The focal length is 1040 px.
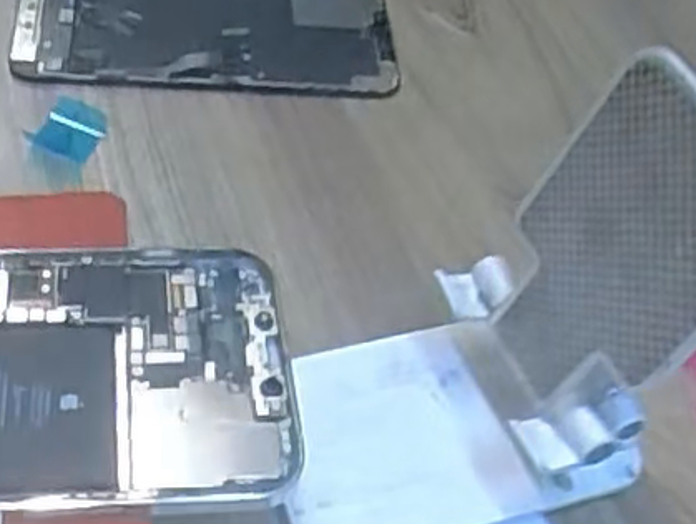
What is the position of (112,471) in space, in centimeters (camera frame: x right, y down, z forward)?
(-5.7, 5.1, 25.2)

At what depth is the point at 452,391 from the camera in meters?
0.327

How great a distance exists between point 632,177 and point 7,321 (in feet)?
0.545

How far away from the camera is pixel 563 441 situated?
0.289 metres

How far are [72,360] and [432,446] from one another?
0.110 meters

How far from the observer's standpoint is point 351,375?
326 millimetres

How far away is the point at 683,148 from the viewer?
0.257 m

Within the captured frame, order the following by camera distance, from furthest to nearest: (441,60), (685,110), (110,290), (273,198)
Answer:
(441,60) > (273,198) > (110,290) > (685,110)

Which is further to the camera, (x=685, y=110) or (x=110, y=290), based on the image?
(x=110, y=290)

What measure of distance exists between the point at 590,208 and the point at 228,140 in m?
0.152

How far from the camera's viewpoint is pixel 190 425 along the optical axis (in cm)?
26.3

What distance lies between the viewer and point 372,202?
37.4cm

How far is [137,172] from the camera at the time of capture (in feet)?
1.215

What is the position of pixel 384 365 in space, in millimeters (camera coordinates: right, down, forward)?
(11, 32, 330)

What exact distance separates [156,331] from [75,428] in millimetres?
35

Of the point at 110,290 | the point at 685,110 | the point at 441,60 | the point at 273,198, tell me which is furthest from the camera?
the point at 441,60

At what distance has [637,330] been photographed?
10.59 inches

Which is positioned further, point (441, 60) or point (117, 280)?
point (441, 60)

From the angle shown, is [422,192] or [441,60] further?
[441,60]

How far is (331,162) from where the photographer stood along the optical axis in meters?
0.381

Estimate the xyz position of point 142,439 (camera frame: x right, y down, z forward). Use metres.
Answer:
(-0.051, 0.044, 0.257)

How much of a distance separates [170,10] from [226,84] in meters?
0.044

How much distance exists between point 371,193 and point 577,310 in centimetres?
10.9
